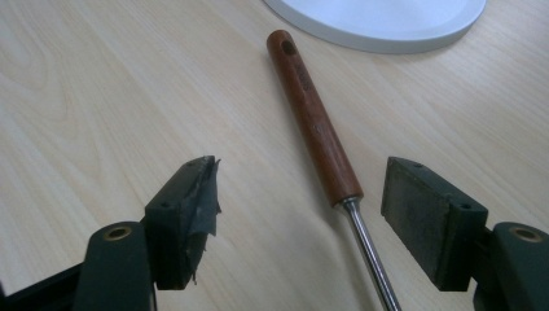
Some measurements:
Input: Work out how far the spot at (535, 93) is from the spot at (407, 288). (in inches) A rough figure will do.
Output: ~7in
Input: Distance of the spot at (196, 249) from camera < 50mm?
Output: No
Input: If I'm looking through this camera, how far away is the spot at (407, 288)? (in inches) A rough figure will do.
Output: Looks like 5in.
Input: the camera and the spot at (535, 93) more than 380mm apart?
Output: No
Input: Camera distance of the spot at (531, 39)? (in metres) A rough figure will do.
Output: It's about 0.23m away.
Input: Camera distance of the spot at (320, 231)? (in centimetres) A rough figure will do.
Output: That's 14cm.
